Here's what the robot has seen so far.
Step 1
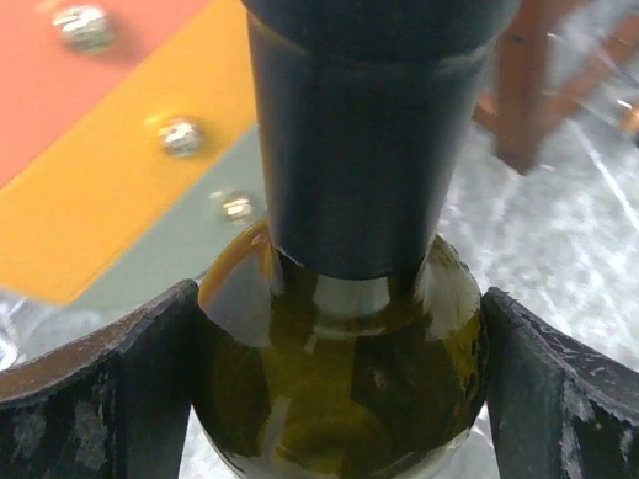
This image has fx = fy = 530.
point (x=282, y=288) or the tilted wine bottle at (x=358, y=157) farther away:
Point (x=282, y=288)
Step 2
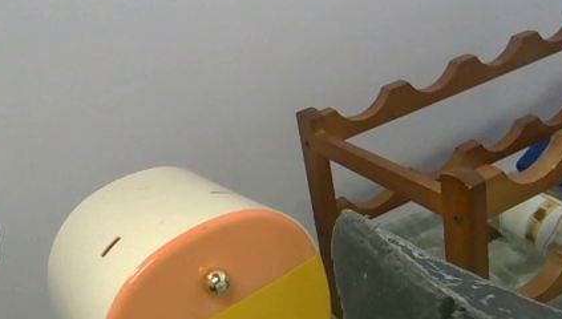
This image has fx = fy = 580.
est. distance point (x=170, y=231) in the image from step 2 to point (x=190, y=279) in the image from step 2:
4.2 cm
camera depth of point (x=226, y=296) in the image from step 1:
11.6 cm
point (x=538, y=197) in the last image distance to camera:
72.4 cm
